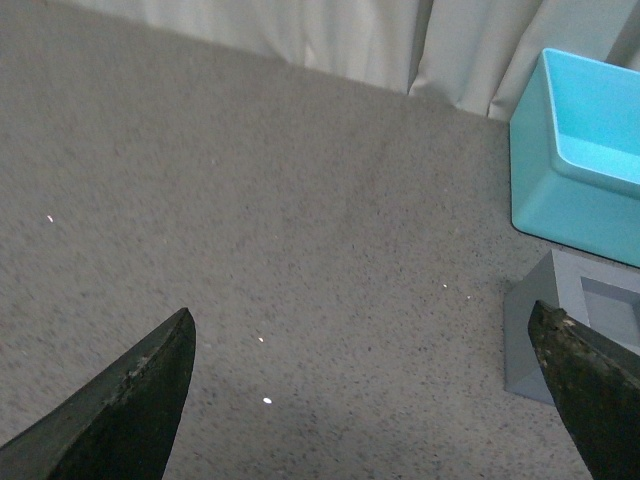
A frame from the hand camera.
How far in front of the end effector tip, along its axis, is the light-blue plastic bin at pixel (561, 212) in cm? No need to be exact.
28
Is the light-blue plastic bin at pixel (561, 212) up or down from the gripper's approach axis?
down
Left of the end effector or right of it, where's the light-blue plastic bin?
right
